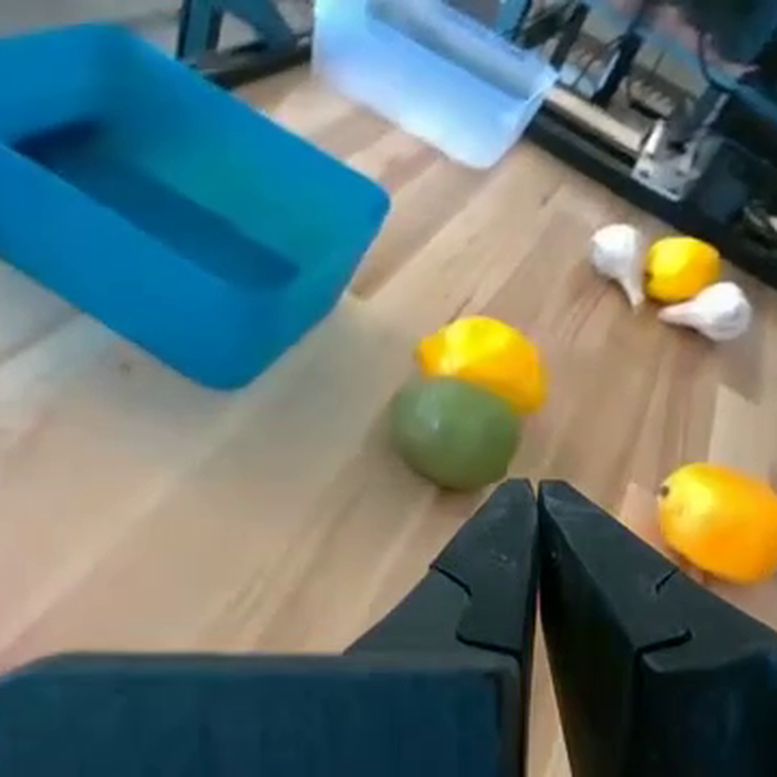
<question>In a depth map from this camera where larger values mean farther, would the yellow toy lemon at [480, 352] have a smaller value than the yellow fruit at [680, 260]?</question>
<answer>yes</answer>
<question>Is the yellow fruit at [680, 260] in the direction the gripper goes when it moves right in the camera image?</question>
<answer>yes</answer>
<question>If you walked around to the far side and faced the camera, would the yellow toy lemon at [480, 352] be on your left or right relative to the yellow fruit at [680, 260]?</question>
<answer>right</answer>
<question>Cutting a taut straight cable from the camera to each object, which object, the yellow toy lemon at [480, 352] or the yellow fruit at [680, 260], gets the shorter cable?</question>
<answer>the yellow toy lemon</answer>
<question>To hide the blue plastic bin at [106, 169], which half of the photo should you cover, the right or left?</question>
<answer>left</answer>
